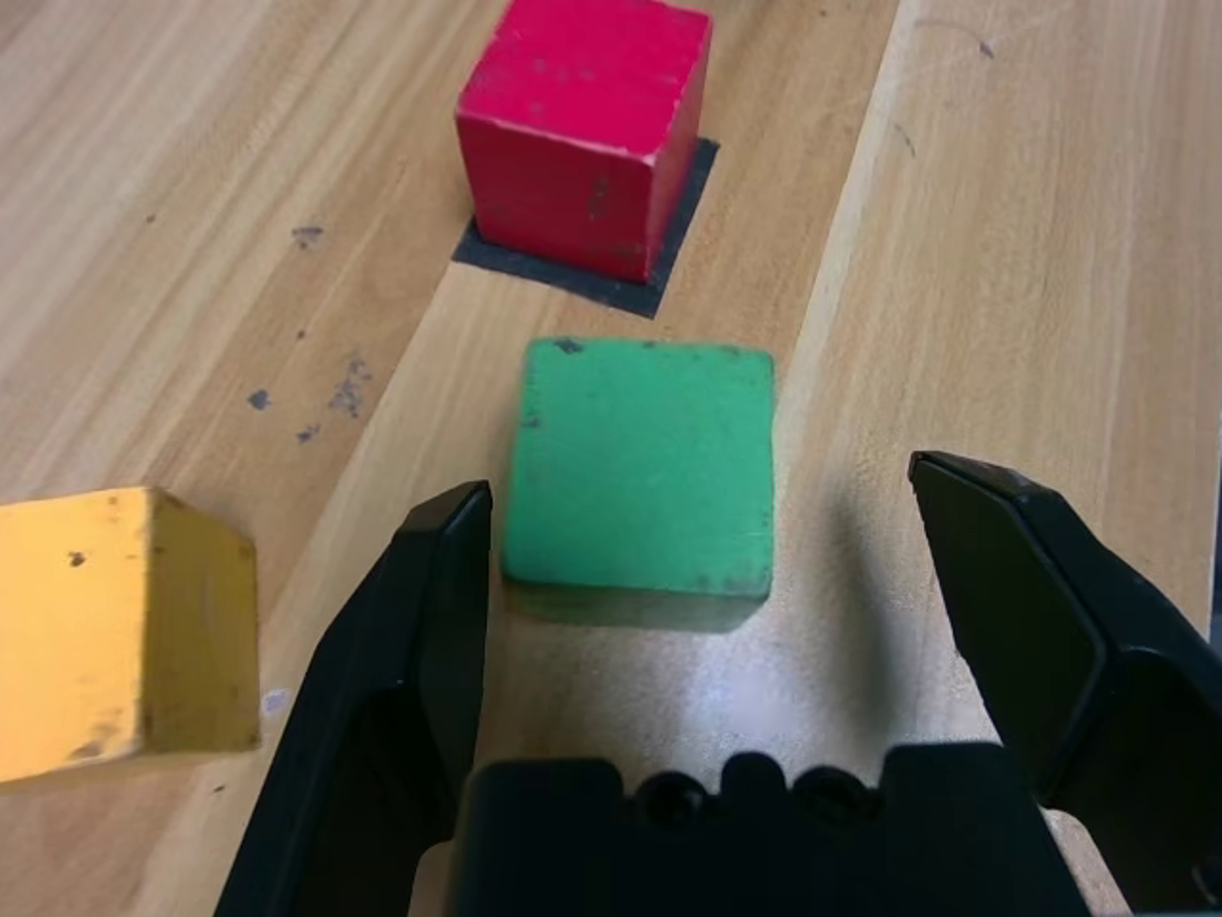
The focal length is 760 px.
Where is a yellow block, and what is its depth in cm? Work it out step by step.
Position in the image: (119, 627)
Edge pixels: (129, 488), (129, 755)
Apparent size = 755 - 488 = 267 px
Actual size ≈ 3.9 cm
Distance from the camera = focal length × actual size / apparent size = 760 × 3.9 / 267 = 11.1 cm
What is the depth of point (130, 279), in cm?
17.2
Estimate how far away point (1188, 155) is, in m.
0.19
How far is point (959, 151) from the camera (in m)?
0.19
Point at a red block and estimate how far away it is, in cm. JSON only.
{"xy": [585, 130], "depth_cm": 13.9}
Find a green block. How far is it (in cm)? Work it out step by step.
Position in the image: (646, 461)
Edge pixels: (506, 474), (775, 493)
Apparent size = √((775 - 506)² + (493 - 474)²) = 270 px
Actual size ≈ 4.1 cm
Distance from the camera = focal length × actual size / apparent size = 760 × 4.1 / 270 = 11.5 cm
